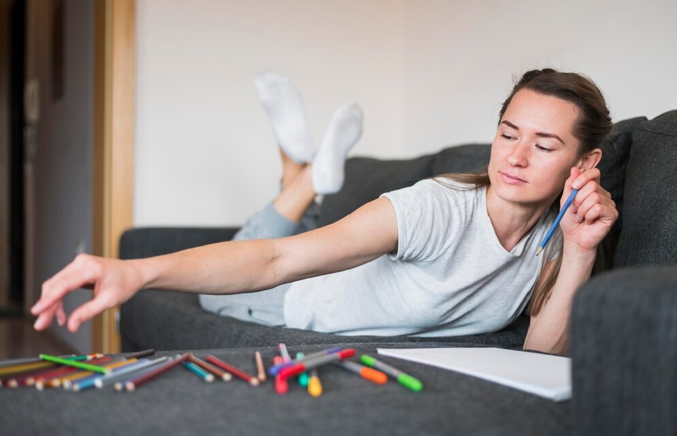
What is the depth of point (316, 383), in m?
0.768
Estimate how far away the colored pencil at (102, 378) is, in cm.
76.6
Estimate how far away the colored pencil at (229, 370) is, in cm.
83.9
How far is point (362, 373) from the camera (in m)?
0.840
